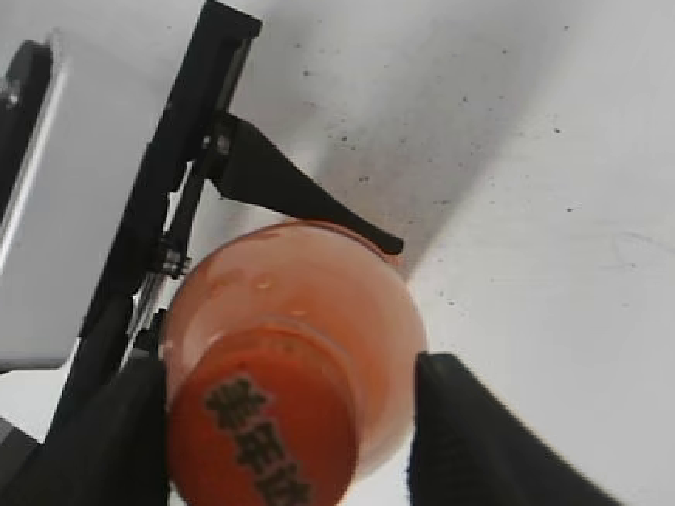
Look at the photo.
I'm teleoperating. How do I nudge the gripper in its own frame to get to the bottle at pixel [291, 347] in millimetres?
0 mm left / 17 mm up / 6 mm back
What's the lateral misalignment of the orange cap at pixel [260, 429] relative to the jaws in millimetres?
5 mm left
